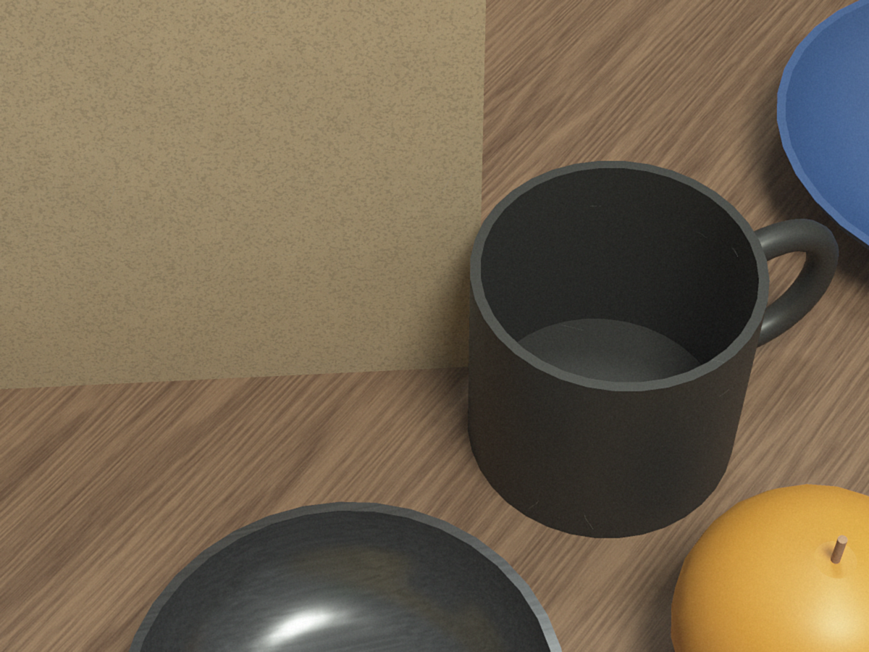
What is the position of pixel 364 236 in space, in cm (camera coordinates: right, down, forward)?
(-2.1, -2.7, 51.1)

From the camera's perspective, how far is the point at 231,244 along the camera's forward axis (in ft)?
1.677

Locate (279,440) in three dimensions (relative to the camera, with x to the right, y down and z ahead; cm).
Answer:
(-5.0, 3.7, 54.9)

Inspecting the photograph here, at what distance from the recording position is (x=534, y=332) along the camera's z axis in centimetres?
57.0

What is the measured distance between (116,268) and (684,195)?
6.79 inches

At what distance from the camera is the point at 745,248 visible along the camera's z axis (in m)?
0.501

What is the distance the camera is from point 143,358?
55.3 centimetres

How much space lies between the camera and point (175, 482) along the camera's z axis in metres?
0.539

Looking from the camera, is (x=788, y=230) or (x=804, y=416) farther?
(x=804, y=416)

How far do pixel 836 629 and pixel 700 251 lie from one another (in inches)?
5.46

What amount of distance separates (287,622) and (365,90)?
0.157 meters

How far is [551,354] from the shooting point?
564mm

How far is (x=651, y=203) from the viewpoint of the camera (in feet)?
1.718

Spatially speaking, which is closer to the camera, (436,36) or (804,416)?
(436,36)

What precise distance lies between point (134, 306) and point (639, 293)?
0.163 meters

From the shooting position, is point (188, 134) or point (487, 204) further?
point (487, 204)

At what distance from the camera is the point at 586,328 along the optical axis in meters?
0.571
